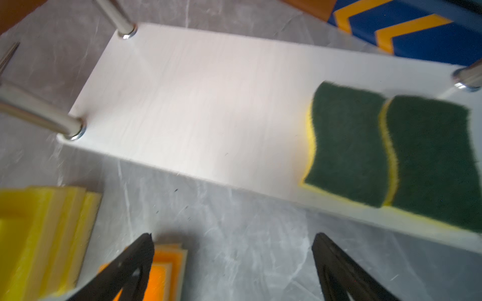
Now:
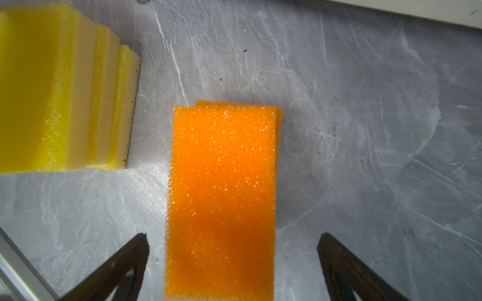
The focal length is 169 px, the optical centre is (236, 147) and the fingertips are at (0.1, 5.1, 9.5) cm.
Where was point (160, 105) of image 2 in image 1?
[110, 231]
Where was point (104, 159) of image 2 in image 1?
[54, 289]
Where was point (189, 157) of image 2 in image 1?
out of view
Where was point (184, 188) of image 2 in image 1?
out of view
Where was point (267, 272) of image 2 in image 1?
out of view
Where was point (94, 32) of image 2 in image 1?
[63, 196]
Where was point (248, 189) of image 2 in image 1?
out of view
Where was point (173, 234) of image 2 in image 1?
out of view
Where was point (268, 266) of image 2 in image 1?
out of view
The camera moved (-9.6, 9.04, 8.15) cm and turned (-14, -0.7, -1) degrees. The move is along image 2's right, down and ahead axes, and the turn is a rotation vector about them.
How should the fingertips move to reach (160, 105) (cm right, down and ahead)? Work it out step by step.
Same point in image 1: (110, 231)
Lens distortion: small, but non-square pixels can throw off triangulation
Depth ≈ 18.2 cm
Right of the camera ≈ -8.2 cm
Down from the camera ≈ -4.3 cm
Offset = (right, down, depth) - fingertips = (-8.2, -4.3, 18.2) - (0.1, 5.1, 9.5) = (-8.3, -9.4, 8.7) cm
Between the fingers? no
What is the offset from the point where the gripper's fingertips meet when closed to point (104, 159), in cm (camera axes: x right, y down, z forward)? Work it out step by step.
Same point in image 1: (54, 289)
Lens distortion: small, but non-square pixels can throw off triangulation
Depth ≈ 15.3 cm
Right of the camera = (x - centre x) * depth / focal length = (104 - 236) * 15.3 / 169 = -12.0 cm
Down from the camera = (y - centre y) * depth / focal length = (159 - 147) * 15.3 / 169 = 1.1 cm
Offset = (right, down, depth) - fingertips = (-12.0, 1.1, 15.3) - (0.1, 5.1, 9.5) = (-12.1, -4.0, 5.8) cm
Between the fingers? no
